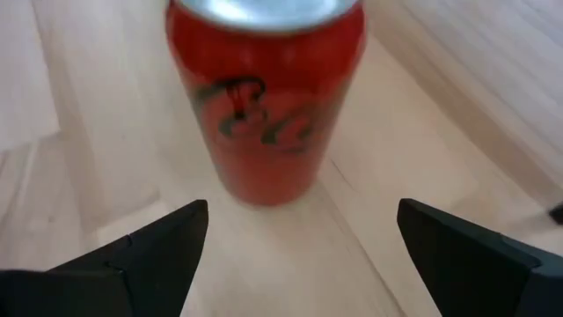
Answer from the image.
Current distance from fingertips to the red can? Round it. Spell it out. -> Six centimetres.
